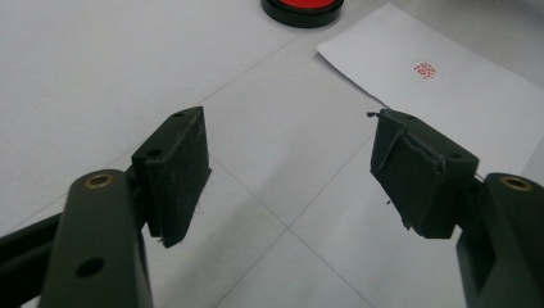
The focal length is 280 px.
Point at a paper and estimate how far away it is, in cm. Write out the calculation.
Position in the image: (427, 77)
Edge pixels: (361, 21), (534, 149)
Span in pixels = sqrt((534 - 361)^2 + (149 - 21)^2) = 215 px
Physical span: about 15.1 cm
Distance = focal length * physical span / span in pixels = 280 * 15.1 / 215 = 19.7 cm
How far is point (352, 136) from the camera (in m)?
0.171
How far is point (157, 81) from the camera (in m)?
0.181
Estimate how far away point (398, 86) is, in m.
0.195
